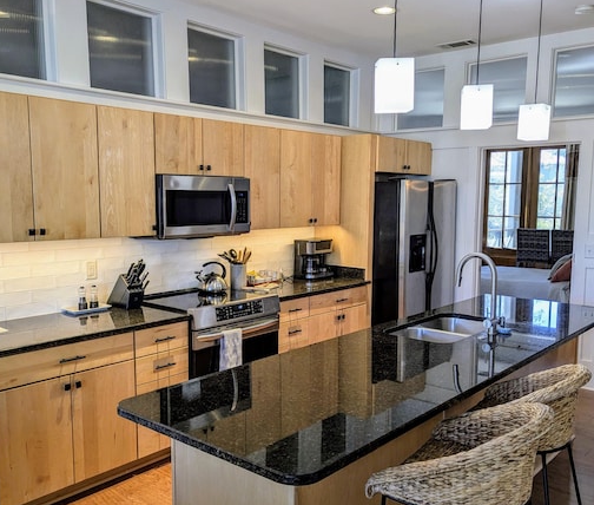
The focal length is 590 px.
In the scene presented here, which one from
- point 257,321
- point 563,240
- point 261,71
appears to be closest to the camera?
point 257,321

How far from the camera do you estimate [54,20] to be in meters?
3.48

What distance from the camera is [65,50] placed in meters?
3.54

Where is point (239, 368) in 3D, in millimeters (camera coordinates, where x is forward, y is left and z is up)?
(2377, 234, -474)

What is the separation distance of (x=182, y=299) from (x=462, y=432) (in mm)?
2369

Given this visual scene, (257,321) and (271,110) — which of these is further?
(271,110)

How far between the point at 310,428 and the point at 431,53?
4.83m

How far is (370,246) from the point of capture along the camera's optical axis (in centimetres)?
508

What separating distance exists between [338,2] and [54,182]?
232 cm

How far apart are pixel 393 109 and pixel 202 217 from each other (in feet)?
6.16

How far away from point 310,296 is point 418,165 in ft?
6.41

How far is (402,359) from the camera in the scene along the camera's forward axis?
2496 millimetres

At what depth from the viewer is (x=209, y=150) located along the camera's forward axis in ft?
13.2

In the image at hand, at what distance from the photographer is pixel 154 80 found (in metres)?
4.08

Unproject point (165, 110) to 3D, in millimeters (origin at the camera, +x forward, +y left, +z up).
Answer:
(4107, 917, 990)

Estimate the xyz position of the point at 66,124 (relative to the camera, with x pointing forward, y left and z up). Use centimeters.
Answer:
(324, 127, 70)

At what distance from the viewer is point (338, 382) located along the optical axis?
218 centimetres

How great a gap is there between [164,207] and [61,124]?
2.59ft

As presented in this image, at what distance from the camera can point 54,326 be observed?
3208 mm

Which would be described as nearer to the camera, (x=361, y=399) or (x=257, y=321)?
(x=361, y=399)

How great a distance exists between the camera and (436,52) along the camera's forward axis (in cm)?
567

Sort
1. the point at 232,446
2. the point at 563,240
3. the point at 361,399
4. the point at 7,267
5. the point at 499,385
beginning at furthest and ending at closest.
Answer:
the point at 563,240
the point at 7,267
the point at 499,385
the point at 361,399
the point at 232,446

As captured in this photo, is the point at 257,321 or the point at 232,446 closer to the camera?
the point at 232,446
